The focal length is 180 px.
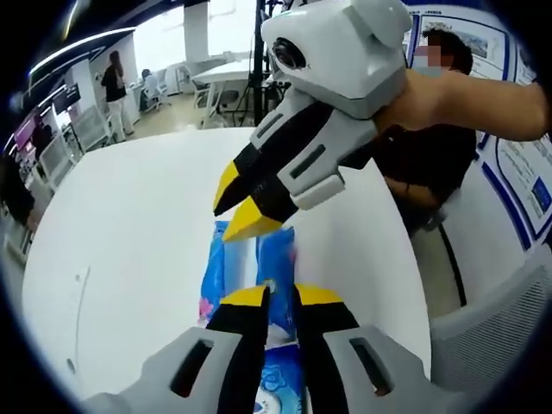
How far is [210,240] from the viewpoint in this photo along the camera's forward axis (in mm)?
240

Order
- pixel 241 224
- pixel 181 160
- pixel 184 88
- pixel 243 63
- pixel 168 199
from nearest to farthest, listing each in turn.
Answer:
pixel 241 224 → pixel 168 199 → pixel 181 160 → pixel 243 63 → pixel 184 88

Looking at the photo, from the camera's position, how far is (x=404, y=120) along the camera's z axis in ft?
0.315

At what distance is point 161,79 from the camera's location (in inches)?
107.33

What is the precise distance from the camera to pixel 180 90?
129.18 inches

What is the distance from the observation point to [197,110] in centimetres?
262.5

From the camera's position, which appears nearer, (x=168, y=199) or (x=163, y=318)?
(x=163, y=318)

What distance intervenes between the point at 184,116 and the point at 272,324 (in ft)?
10.913

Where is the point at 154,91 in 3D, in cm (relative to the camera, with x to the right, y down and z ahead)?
(-260.9, -231.9, 248.8)

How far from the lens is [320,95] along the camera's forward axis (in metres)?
0.093

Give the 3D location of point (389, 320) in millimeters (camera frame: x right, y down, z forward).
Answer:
(137, 148, 169)

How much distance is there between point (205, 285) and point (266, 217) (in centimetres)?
10.2

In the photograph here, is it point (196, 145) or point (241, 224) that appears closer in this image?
point (241, 224)

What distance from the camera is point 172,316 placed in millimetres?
164

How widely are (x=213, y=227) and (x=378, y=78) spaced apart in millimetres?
259

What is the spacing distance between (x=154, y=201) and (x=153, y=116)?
387.6 centimetres

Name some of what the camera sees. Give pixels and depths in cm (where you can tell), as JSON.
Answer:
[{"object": "white table", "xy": [129, 224], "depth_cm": 24.3}, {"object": "blue printed cloth", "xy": [231, 267]}]

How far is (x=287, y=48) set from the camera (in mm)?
69
